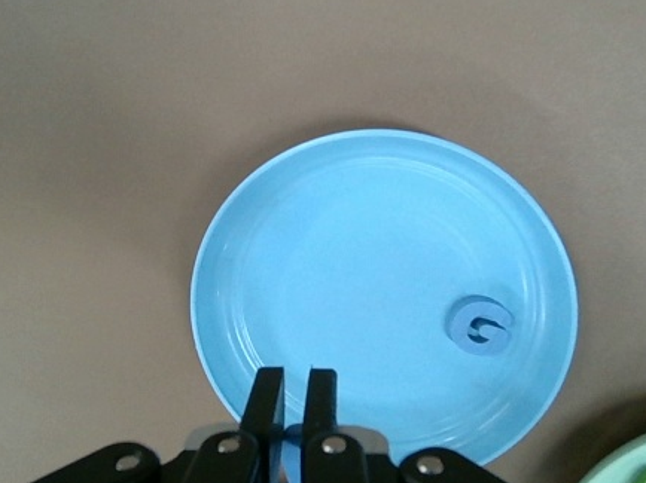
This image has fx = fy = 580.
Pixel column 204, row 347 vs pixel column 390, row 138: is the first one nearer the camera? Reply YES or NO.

NO

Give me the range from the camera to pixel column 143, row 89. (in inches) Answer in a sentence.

It's roughly 12.0 in from the lens.

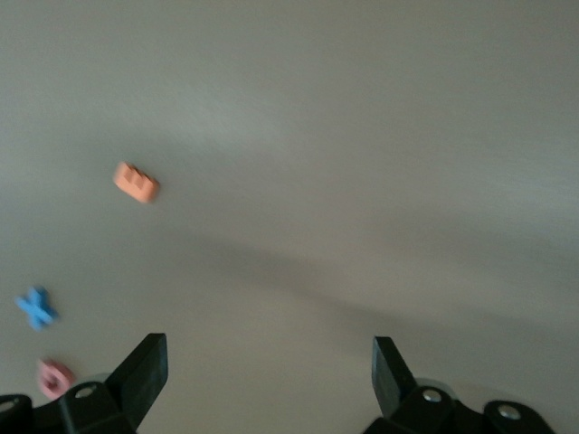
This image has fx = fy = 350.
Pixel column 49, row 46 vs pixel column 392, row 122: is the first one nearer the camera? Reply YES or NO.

NO

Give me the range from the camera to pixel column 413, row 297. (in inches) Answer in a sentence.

It's roughly 10.1 in from the lens.

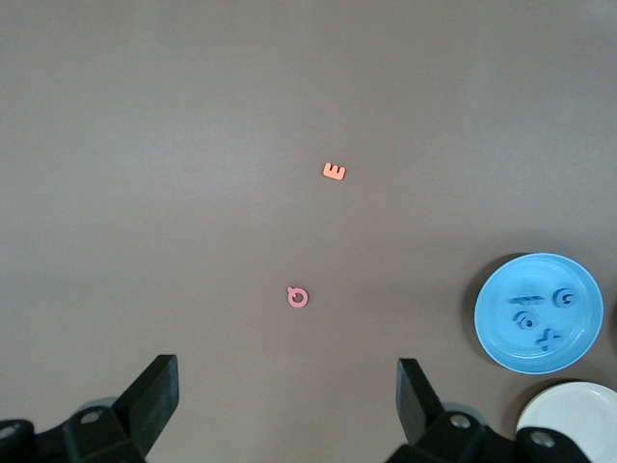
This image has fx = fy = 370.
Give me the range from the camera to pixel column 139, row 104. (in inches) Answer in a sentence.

It's roughly 23.6 in from the lens.

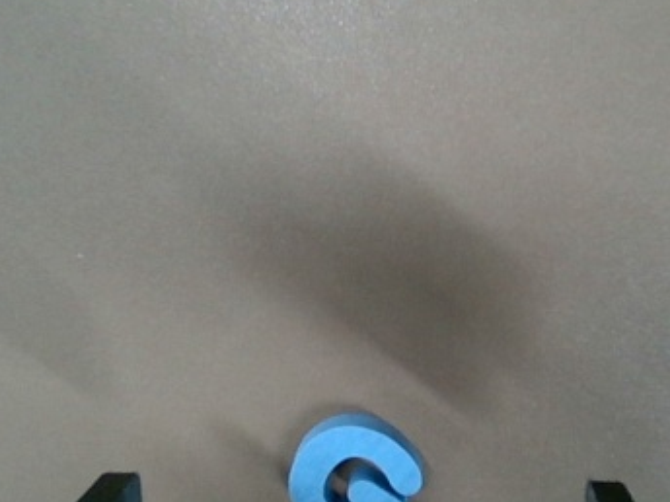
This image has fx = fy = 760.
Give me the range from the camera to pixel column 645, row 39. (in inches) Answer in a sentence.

It's roughly 6.6 in from the lens.

